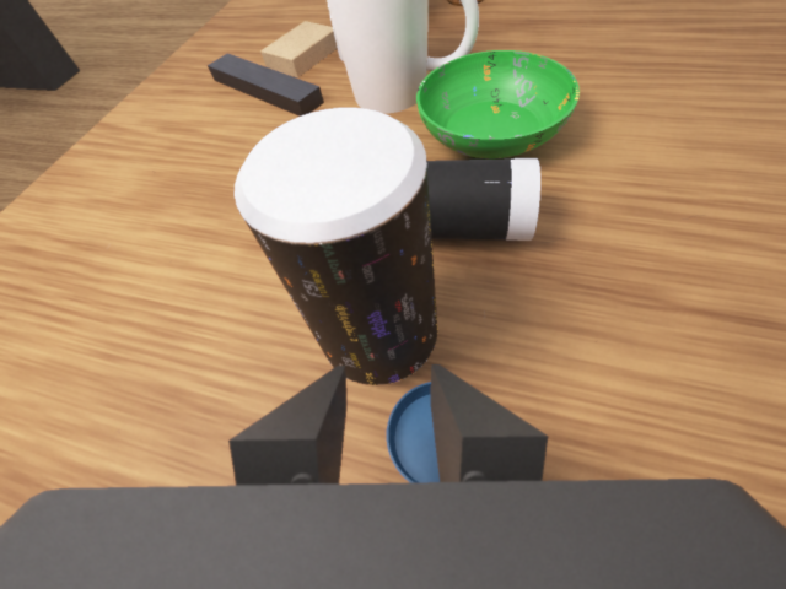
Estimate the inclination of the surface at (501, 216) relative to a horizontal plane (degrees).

69

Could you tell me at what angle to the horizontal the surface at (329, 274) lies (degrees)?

90

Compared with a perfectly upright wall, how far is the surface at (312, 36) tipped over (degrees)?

89

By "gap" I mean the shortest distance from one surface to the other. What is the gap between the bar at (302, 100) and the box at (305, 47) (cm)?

1.6

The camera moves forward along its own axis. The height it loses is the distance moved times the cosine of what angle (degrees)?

35

